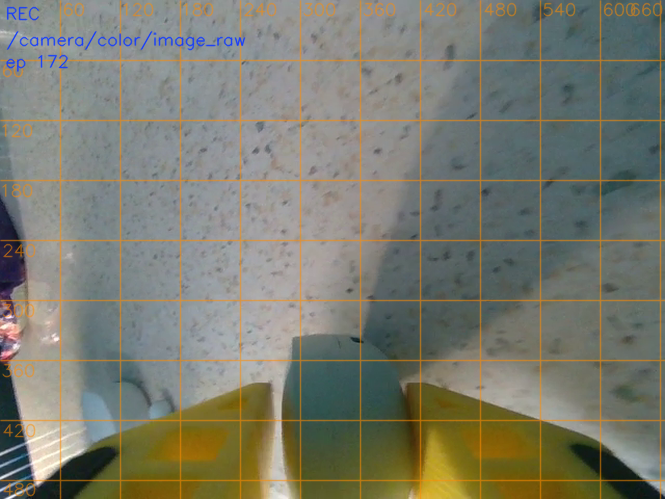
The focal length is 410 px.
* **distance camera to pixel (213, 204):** 172 millimetres
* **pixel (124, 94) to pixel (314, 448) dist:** 206 millimetres
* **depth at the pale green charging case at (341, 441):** 77 millimetres
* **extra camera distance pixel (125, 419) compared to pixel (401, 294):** 122 millimetres
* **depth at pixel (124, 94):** 208 millimetres
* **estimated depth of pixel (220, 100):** 157 millimetres
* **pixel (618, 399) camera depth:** 86 millimetres
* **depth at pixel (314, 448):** 76 millimetres
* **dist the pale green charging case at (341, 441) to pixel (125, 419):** 216 millimetres
